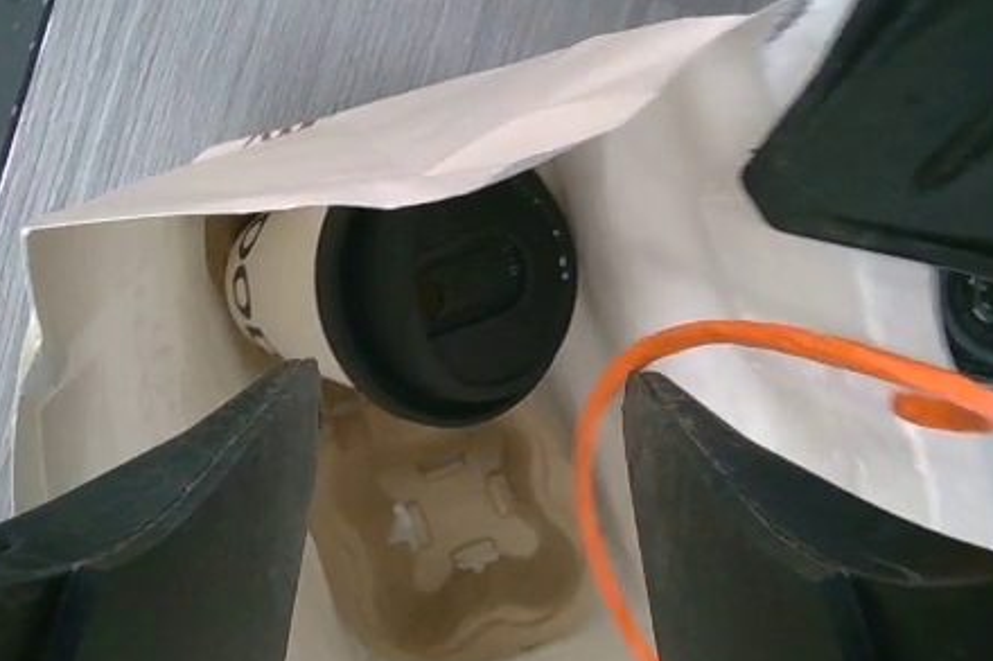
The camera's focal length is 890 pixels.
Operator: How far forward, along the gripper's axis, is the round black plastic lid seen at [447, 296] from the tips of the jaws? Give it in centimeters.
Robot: Roughly 7.1cm ahead of the tips.
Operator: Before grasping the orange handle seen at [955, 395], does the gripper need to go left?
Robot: no
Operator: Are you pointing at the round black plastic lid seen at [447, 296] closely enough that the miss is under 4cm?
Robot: no
